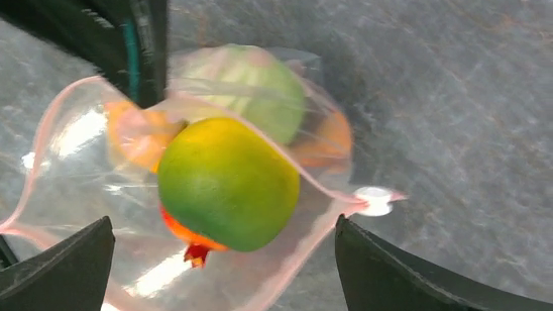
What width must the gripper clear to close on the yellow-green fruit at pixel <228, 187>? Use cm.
6.8
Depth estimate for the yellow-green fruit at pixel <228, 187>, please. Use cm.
17.8
